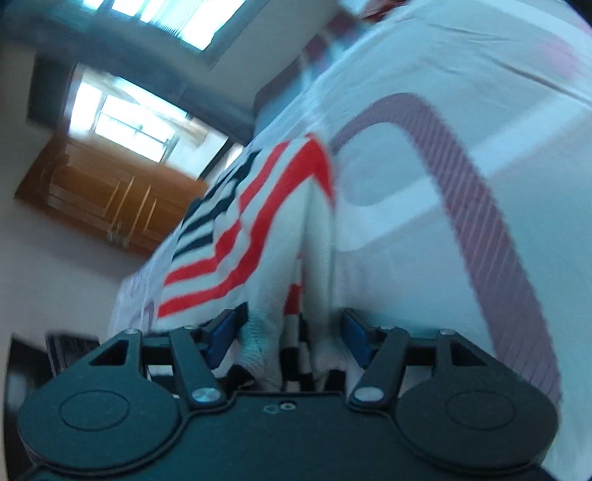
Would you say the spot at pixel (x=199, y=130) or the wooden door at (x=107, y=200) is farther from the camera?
The spot at pixel (x=199, y=130).
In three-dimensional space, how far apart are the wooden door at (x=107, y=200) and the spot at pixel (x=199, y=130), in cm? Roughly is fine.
196 centimetres.
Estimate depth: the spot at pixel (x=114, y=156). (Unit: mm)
1991 millimetres.
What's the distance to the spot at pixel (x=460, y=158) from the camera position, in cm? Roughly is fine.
13 centimetres.
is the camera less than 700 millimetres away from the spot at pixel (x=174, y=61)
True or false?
False.
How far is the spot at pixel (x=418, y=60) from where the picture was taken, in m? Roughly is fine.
0.17 metres.
